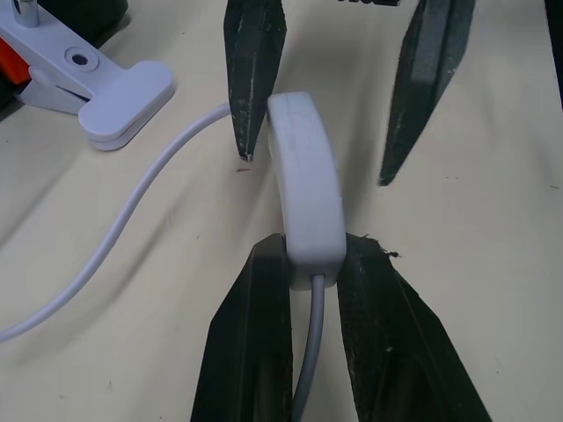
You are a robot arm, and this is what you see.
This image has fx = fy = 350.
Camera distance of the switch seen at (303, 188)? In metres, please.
Roughly 0.084 metres
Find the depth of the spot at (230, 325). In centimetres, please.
Roughly 6.6 centimetres
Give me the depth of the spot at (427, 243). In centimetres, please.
Roughly 15.7 centimetres
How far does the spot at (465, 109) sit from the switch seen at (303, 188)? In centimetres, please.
Roughly 16.9 centimetres
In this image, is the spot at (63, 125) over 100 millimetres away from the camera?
Yep
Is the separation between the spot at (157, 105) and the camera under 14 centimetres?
Nope
